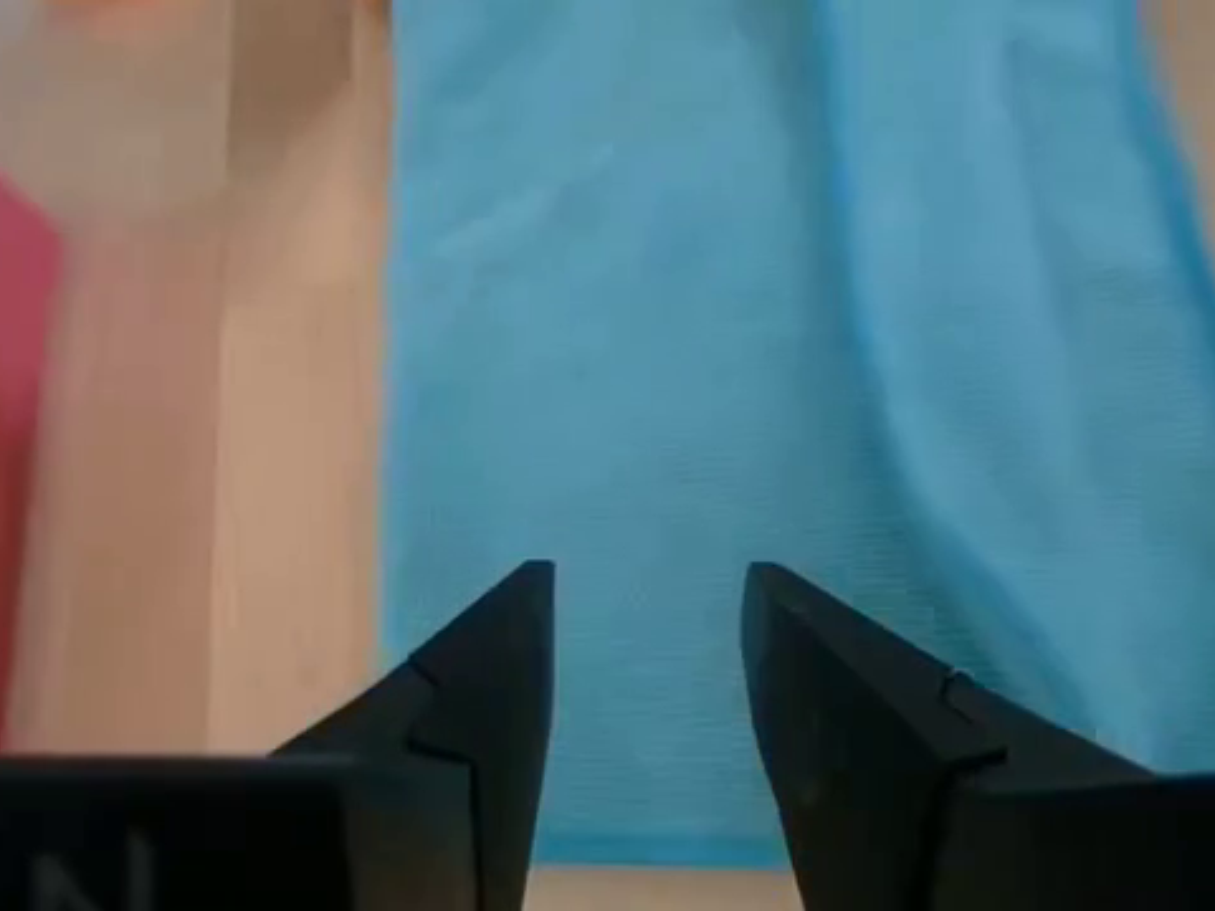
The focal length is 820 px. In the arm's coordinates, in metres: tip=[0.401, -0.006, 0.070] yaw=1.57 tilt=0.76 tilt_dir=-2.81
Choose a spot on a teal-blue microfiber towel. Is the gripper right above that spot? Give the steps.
Teal-blue microfiber towel: at (813, 332)
Going straight down, the gripper lands at: (728, 670)
Offset right in the image ≈ 0.025 m
Offset up in the image ≈ 0.077 m
Image right, in the arm's axes = (cos(yaw), sin(yaw)) = (cos(1.57), sin(1.57)) = (0.001, 1.000)
Image up, in the arm's axes = (-sin(yaw), cos(yaw)) = (-1.000, 0.001)
Move = offset right × image right + offset up × image up = 0.025 × (0.001, 1.000) + 0.077 × (-1.000, 0.001) = (-0.077, 0.025) m
Target = tip + move = (0.401, -0.006) + (-0.077, 0.025) = (0.324, 0.019) m
Distance to move = √((-0.077)² + 0.025²) = 0.081 m
Lined up (within 0.02 m)? 0.081 ≥ 0.02, so no
